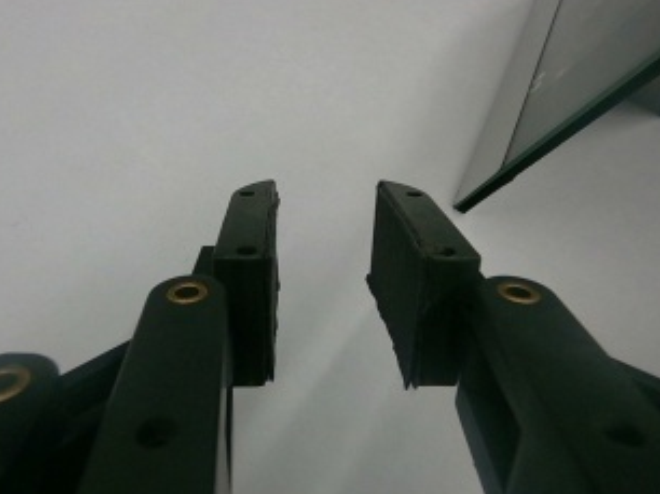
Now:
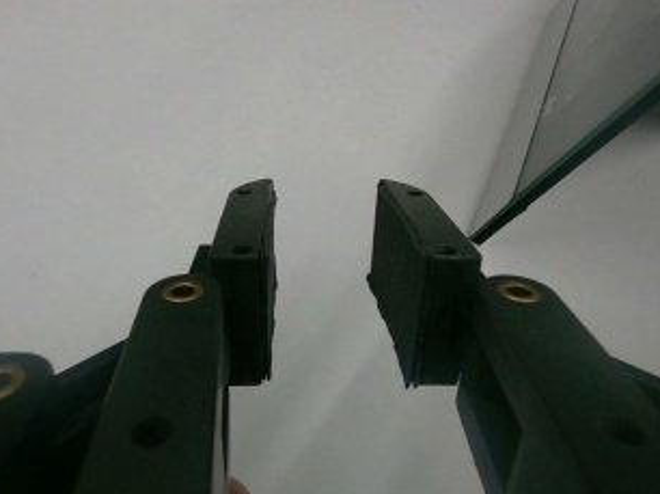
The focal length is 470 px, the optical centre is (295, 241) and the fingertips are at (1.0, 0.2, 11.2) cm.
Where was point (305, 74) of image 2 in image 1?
[296, 36]
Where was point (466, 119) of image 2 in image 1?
[455, 91]
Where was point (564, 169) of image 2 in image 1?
[550, 144]
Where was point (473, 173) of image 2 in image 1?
[460, 144]
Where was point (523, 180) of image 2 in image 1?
[511, 150]
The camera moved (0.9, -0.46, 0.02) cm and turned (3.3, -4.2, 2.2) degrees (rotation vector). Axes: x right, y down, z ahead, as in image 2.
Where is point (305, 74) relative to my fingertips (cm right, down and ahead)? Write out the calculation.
Same point in image 1: (296, 36)
Lens distortion: small
Without the rotation = (296, 36) rotated by (-3.3, 4.2, -2.2) degrees = (323, 67)
Parallax in x = 323 - 305 = 18 px
Pixels from centre = 323 - 295 = 28 px
Depth = (focal length * move right - pixels from centre * move ahead) / parallax = (470 * 0.9 - 28 * 0.02) / 18 = (423 - 0.56) / 18 = 422.44 / 18 = 23.5 cm
Right of the camera = (x - centre x) * depth / focal length = (305 - 295) * 23.5 / 470 = 0.5 cm
Down from the camera = (y - centre y) * depth / focal length = (74 - 241) * 23.5 / 470 = -8.3 cm
Offset = (right, down, depth) - fingertips = (0.5, -8.3, 23.5) - (1.0, 0.2, 11.2) = (-0.5, -8.5, 12.3) cm
Between the fingers? no
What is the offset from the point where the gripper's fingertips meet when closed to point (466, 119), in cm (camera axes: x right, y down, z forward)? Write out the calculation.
Same point in image 1: (455, 91)
Lens distortion: small
Without the rotation = (455, 91) rotated by (-3.3, 4.2, -2.2) degrees = (486, 110)
Parallax in x = 486 - 466 = 20 px
Pixels from centre = 486 - 295 = 191 px
Depth = (focal length * move right - pixels from centre * move ahead) / parallax = (470 * 0.9 - 191 * 0.02) / 20 = (423 - 3.82) / 20 = 419.18 / 20 = 21.0 cm
Right of the camera = (x - centre x) * depth / focal length = (466 - 295) * 21.0 / 470 = 7.6 cm
Down from the camera = (y - centre y) * depth / focal length = (119 - 241) * 21.0 / 470 = -5.5 cm
Offset = (right, down, depth) - fingertips = (7.6, -5.5, 21.0) - (1.0, 0.2, 11.2) = (6.6, -5.7, 9.8) cm
Between the fingers? no
